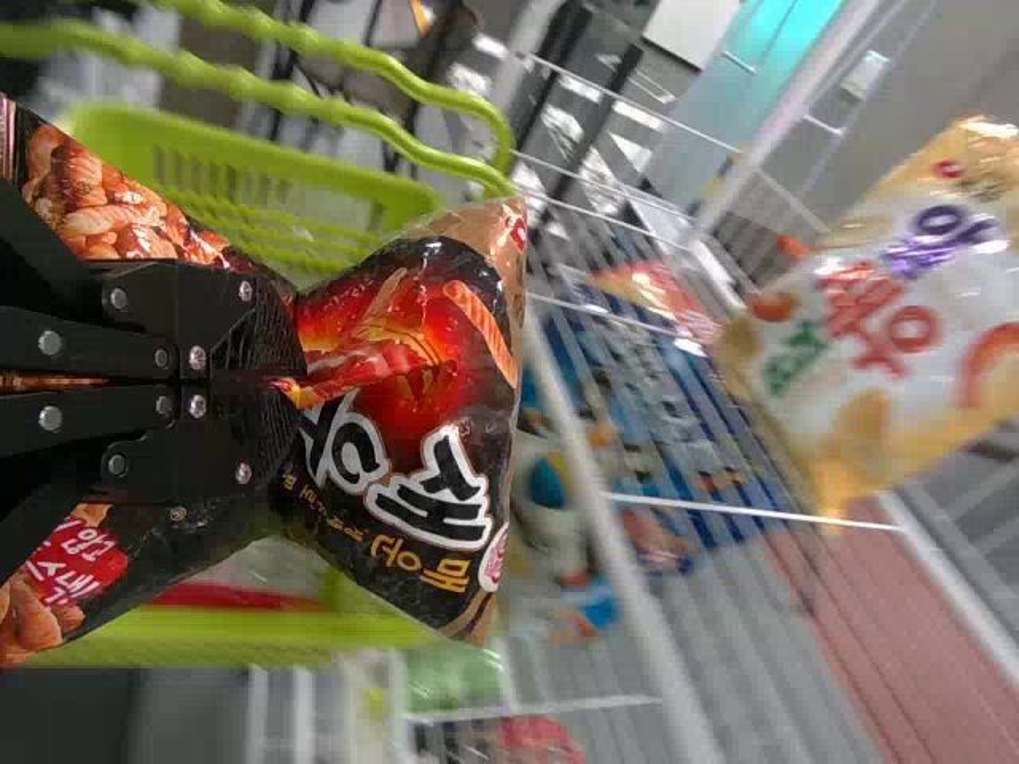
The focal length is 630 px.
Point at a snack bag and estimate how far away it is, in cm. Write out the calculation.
Position in the image: (876, 357)
Opposite edges: (846, 219), (989, 425)
Size in the image = sqrt((989 - 846)**2 + (425 - 219)**2) = 251 px
Physical size ~ 15.2 cm
Depth = focal length * physical size / size in the image = 630 * 15.2 / 251 = 38.2 cm
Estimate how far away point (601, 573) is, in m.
0.482
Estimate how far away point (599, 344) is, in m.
0.533
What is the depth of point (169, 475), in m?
0.121
